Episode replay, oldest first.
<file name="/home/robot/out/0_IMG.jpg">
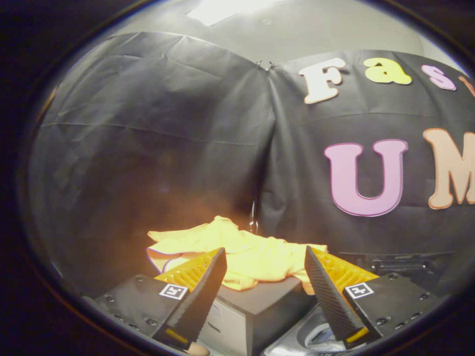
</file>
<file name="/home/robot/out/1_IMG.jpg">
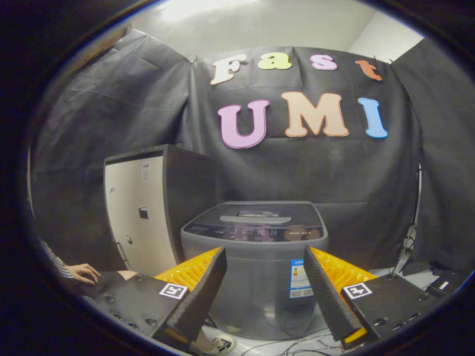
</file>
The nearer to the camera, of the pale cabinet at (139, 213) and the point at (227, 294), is the point at (227, 294).
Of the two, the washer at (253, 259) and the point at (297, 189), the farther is the point at (297, 189).
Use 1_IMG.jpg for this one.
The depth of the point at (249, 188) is 83.6 centimetres.
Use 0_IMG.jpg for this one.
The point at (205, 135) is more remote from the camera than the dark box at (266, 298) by 41.6 centimetres.
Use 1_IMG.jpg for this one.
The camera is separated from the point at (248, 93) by 82.3 centimetres.
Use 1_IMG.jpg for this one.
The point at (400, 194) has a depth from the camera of 55.7 centimetres.
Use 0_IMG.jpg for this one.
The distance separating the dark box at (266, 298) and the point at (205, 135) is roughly 56.6 centimetres.
